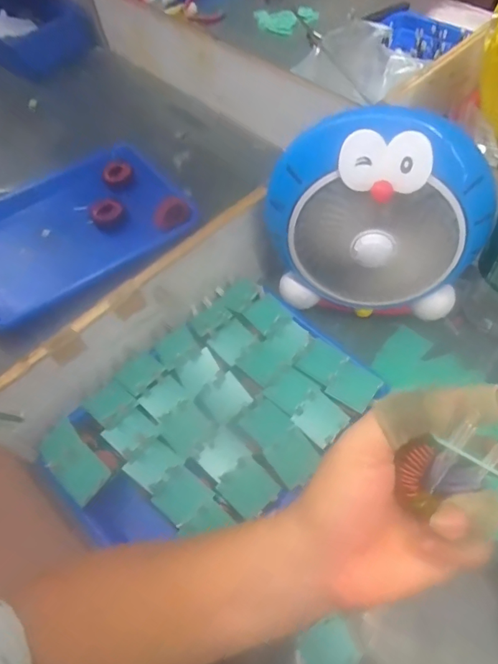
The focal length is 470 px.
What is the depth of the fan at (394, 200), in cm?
51.5
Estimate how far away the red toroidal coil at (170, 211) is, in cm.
68.3
